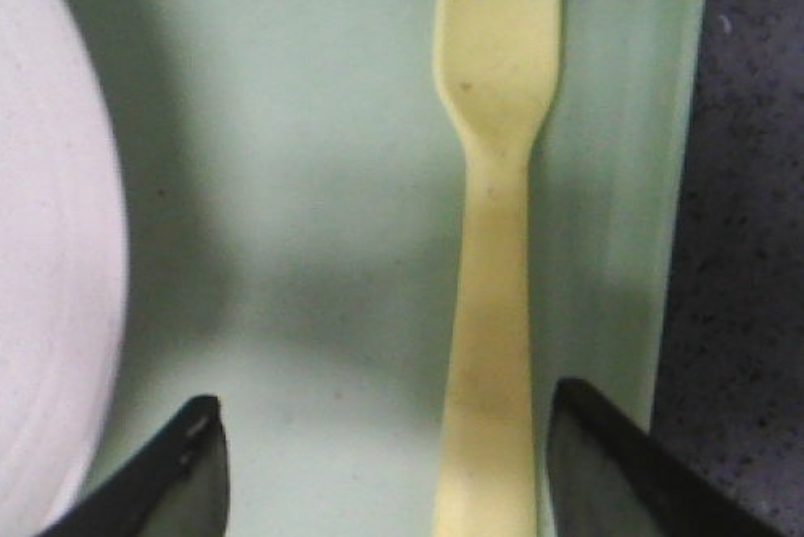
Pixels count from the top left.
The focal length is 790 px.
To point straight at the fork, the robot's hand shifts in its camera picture up.
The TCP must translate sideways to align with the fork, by 2 centimeters to the right.
